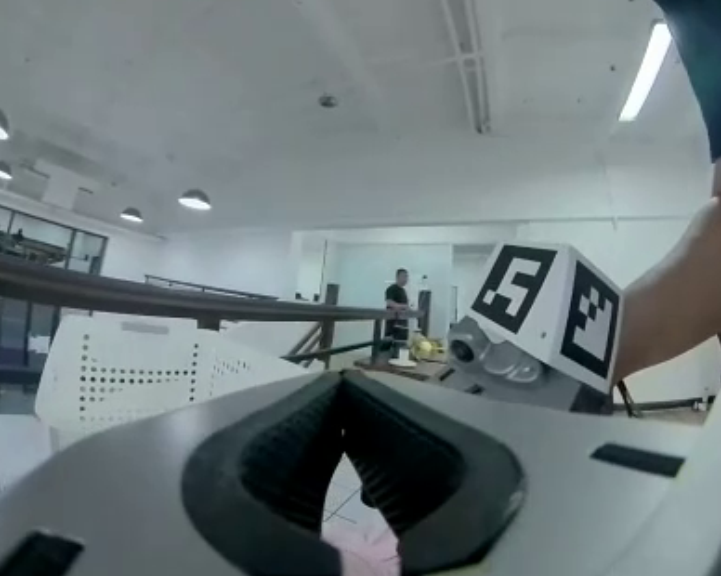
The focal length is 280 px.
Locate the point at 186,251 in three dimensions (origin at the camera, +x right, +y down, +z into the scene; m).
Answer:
(-3.893, -0.688, 5.597)

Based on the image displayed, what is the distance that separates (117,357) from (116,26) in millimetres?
3877

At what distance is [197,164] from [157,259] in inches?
107.68

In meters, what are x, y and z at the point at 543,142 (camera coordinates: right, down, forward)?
(2.386, -1.725, 2.949)

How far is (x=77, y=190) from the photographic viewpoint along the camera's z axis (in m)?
3.712

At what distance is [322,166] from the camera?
404.8 centimetres

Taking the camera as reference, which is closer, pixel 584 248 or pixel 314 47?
pixel 314 47

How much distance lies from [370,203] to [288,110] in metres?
1.789

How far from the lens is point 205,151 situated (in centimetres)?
422.8

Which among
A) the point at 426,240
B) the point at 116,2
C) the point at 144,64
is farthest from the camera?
the point at 426,240

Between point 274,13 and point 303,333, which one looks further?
point 303,333

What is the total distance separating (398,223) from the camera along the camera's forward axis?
12.148ft

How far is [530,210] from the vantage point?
120.28 inches

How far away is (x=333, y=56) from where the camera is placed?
2245 millimetres

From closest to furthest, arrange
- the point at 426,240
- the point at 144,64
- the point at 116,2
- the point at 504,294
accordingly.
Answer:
the point at 504,294 < the point at 116,2 < the point at 144,64 < the point at 426,240

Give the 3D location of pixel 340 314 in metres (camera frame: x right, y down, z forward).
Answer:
(-0.098, 0.140, 1.455)

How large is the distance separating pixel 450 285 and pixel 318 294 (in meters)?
2.643

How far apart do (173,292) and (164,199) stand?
6688mm

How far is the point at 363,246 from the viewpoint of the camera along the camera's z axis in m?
5.811

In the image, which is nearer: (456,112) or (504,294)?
(504,294)

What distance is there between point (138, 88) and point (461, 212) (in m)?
4.788

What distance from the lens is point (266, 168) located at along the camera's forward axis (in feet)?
14.512

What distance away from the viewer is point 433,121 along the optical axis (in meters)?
3.419
